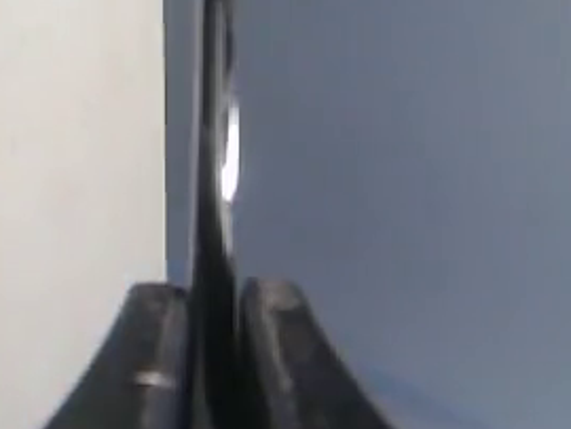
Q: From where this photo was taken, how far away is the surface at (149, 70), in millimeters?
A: It's 614 millimetres away.
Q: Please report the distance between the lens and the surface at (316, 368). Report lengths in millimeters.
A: Estimated at 98 millimetres.
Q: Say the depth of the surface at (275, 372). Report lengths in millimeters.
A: It's about 96 millimetres away.
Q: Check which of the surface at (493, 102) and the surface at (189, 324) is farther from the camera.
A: Probably the surface at (493, 102).
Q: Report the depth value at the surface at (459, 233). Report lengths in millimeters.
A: I'd say 950 millimetres.
